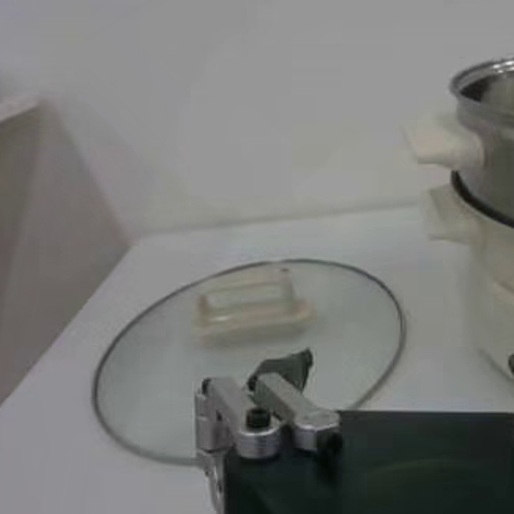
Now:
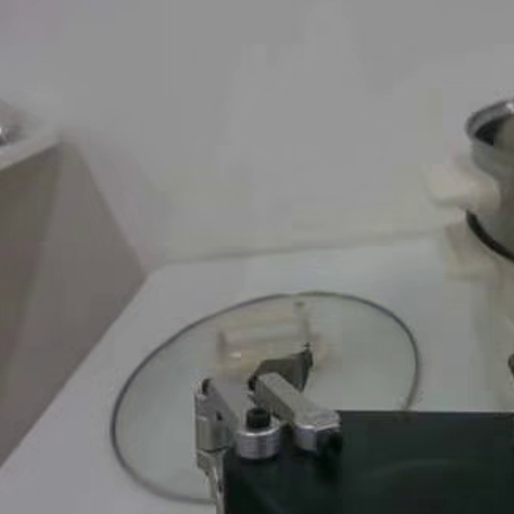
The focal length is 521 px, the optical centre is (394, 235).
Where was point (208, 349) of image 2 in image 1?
[192, 314]
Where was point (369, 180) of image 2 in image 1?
[356, 147]
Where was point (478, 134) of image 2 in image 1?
[463, 92]
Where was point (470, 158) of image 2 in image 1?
[454, 117]
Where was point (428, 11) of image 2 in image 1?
out of view
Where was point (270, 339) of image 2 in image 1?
[254, 304]
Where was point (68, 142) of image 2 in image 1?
[47, 105]
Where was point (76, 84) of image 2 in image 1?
[52, 44]
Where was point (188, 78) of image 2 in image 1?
[169, 39]
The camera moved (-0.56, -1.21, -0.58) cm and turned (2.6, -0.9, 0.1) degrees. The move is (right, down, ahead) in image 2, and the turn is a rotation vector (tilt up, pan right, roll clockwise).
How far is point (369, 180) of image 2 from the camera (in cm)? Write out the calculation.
Same point in image 1: (356, 147)
Lens distortion: small
Corrected for the turn = (356, 147) rotated by (-2.6, 0.9, -0.1) degrees = (364, 171)
Shift in y = 171 − 180 = -9 px, too small to triangulate
Depth by eye ≈ 70.6 cm
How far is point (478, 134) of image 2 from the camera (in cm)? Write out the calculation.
Same point in image 1: (463, 92)
Lens distortion: small
Corrected for the turn = (463, 92) rotated by (-2.6, 0.9, -0.1) degrees = (470, 117)
Shift in y = 117 − 134 = -17 px
Pixels from centre = 117 − 235 = -118 px
Depth = (focal length × move down − pixels from centre × move ahead) / shift = (521 × (-1.21) − (-118) × (-0.58)) / (-17) = (-630.41 − 68.44) / (-17) = -698.85 / (-17) = 41.1 cm
